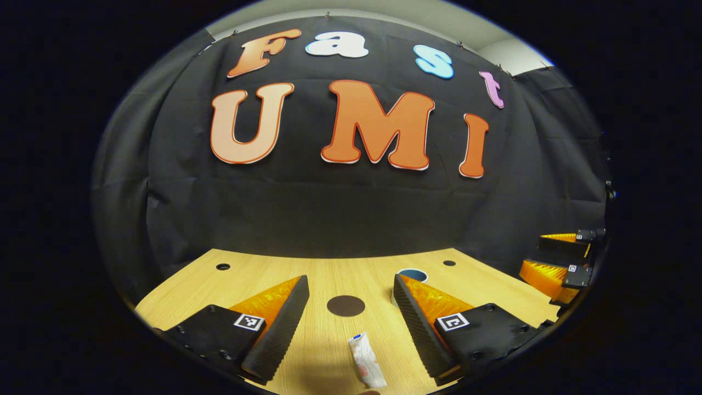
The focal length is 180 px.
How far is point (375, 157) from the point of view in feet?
1.48

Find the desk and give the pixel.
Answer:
(329, 274)

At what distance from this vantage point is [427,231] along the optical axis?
1.759ft

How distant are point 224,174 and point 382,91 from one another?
1.811ft

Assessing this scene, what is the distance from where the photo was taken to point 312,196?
18.58 inches

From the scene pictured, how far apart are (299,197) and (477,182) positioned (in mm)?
616

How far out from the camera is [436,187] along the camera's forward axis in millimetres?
506

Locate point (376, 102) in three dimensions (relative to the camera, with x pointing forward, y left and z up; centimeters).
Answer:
(41.9, -7.5, 32.0)

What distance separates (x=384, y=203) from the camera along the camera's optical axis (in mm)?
499

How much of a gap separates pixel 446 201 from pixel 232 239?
2.349 ft

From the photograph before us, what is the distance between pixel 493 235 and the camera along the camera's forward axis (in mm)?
557

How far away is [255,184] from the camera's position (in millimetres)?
447

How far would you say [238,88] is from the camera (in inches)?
14.11

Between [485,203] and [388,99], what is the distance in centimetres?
55.7

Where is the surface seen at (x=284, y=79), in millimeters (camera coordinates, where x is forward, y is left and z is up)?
(374, 197, 417)
